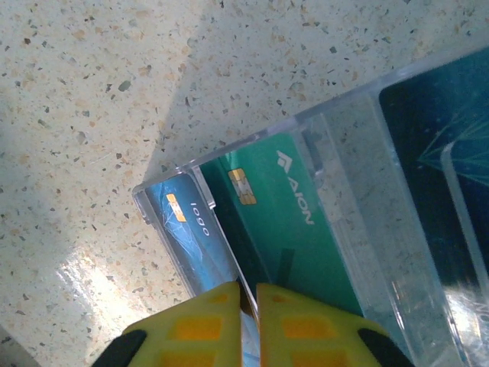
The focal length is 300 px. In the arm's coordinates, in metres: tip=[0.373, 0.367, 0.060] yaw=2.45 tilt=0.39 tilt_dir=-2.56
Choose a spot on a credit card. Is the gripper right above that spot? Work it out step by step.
Credit card: at (191, 238)
Where the gripper would land: (237, 253)
Error right in the image ≈ -0.019 m
Error up in the image ≈ 0.015 m
Image right, in the arm's axes = (cos(yaw), sin(yaw)) = (cos(2.45), sin(2.45)) = (-0.770, 0.638)
Image up, in the arm's axes = (-sin(yaw), cos(yaw)) = (-0.638, -0.770)
Move = error right × image right + error up × image up = -0.019 × (-0.770, 0.638) + 0.015 × (-0.638, -0.770) = (0.005, -0.024) m
Target = tip + move = (0.373, 0.367) + (0.005, -0.024) = (0.378, 0.343) m
Distance to move = √(0.005² + (-0.024)²) = 0.025 m
Lined up (within 0.02 m)? 0.025 ≥ 0.02, so no
